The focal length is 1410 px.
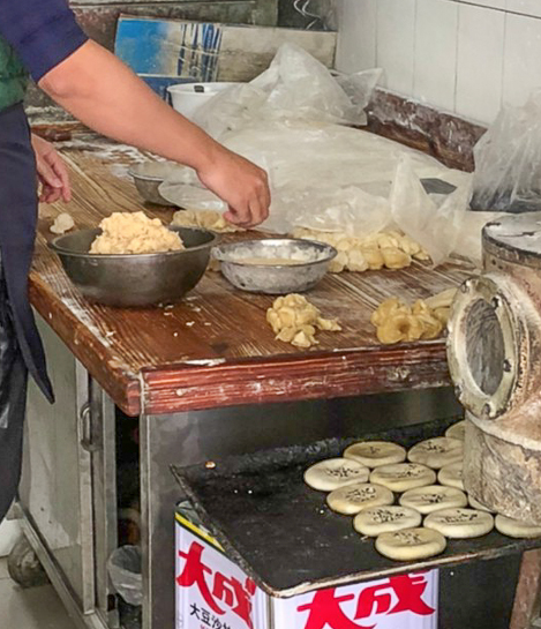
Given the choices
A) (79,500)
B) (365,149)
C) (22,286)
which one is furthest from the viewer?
(365,149)

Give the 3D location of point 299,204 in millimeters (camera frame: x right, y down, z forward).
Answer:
(53, -200, 2592)

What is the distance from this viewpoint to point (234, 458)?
1.88m

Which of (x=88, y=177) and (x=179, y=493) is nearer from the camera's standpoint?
(x=179, y=493)

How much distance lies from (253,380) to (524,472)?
55 cm

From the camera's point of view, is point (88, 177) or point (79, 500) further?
point (88, 177)

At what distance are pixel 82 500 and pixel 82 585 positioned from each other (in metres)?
0.18

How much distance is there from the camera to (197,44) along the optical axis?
358 cm

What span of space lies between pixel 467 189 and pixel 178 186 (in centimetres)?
56

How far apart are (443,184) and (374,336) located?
762 millimetres

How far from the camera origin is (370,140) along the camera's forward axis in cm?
313

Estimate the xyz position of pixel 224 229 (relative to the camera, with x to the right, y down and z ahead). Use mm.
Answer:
(-83, -154, 2561)

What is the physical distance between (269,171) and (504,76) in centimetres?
52

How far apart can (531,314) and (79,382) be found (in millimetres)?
1284

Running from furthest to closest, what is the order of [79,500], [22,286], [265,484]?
[79,500], [22,286], [265,484]

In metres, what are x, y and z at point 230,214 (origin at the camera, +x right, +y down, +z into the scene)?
(-0.06, -0.16, 2.22)

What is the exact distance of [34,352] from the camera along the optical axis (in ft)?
7.28

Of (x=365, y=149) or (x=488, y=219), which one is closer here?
(x=488, y=219)

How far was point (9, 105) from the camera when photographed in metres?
2.17

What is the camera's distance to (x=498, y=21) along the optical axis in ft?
9.37

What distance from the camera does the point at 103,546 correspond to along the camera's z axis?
253 cm

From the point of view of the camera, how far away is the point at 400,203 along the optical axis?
97.4 inches

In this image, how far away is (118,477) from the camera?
2549 mm
